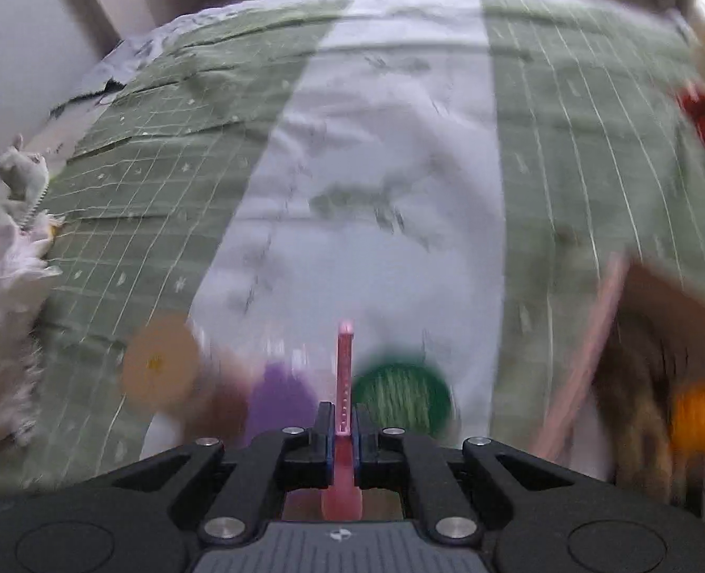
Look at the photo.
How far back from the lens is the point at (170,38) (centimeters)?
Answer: Close to 93.6 cm.
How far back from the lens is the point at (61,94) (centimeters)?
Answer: Close to 107.7 cm.
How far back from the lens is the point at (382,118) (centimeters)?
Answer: Close to 47.5 cm.
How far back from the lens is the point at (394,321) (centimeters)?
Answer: Close to 33.4 cm.
